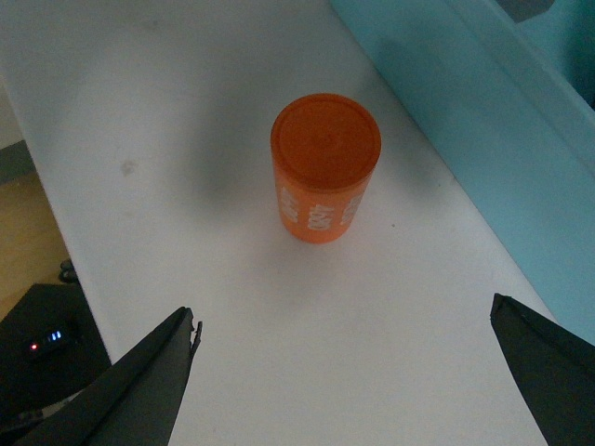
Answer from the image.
Operator: How wide do my fingers need to spread to hold the orange cylinder at (325, 137) in cm?
Robot: approx. 4.1 centimeters
Operator: the depth at the orange cylinder at (325, 137) in cm?
Robot: approx. 14.9 centimeters
